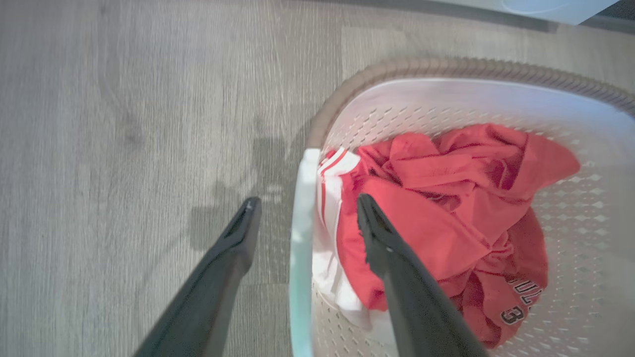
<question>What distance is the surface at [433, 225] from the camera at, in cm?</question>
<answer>22.0 cm.</answer>
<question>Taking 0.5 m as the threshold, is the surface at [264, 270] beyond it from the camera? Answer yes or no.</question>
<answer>No.</answer>
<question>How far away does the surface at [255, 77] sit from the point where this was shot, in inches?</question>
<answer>11.2 in.</answer>
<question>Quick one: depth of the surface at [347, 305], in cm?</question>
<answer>22.1 cm.</answer>
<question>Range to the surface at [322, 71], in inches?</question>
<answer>11.7 in.</answer>
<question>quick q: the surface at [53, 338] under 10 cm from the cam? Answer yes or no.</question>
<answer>No.</answer>
